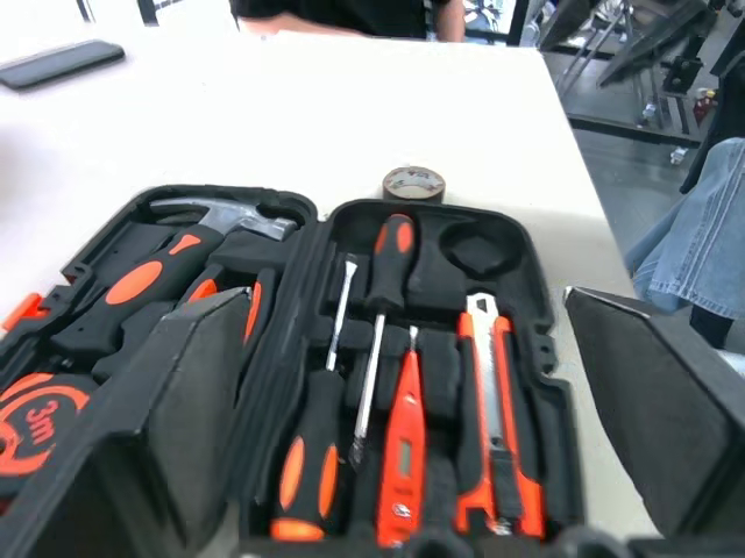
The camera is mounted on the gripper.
> For the black screwdriver handle at [394, 244], is its width over 50 mm?
No.
> distance from camera to the black tool case at [179, 438]?
67 mm.
> Range to the thin metal shaft at [350, 266]?
300 mm.
